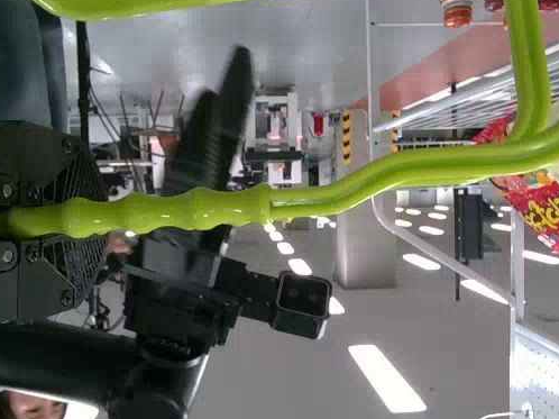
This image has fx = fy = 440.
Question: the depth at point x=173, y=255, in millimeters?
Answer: 326 mm.

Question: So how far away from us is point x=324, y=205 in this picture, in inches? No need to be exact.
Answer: 7 in.

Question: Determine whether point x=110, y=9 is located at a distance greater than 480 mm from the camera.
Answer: No.

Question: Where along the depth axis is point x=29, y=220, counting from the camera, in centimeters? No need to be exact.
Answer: 15 cm.

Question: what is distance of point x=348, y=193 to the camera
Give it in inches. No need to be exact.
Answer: 6 in.

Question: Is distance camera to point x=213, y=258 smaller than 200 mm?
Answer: No.

